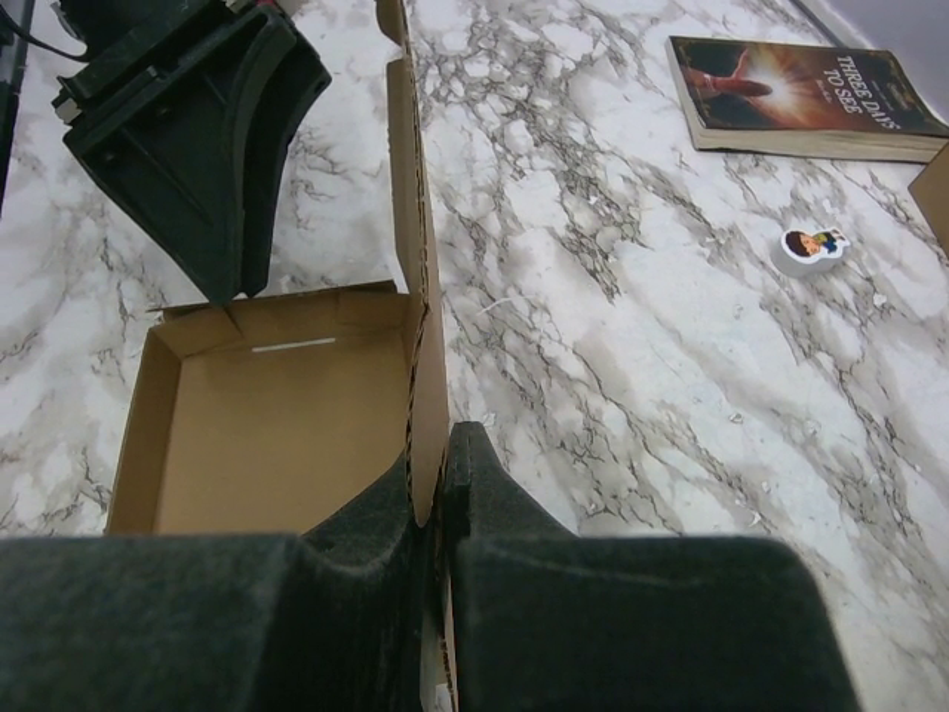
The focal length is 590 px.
direction to move the small cartoon-figure sticker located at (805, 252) to reach the cardboard located at (275, 407), left or right: left
Toward the cardboard located at (275, 407), the small cartoon-figure sticker must move in the image in this vertical direction: down.
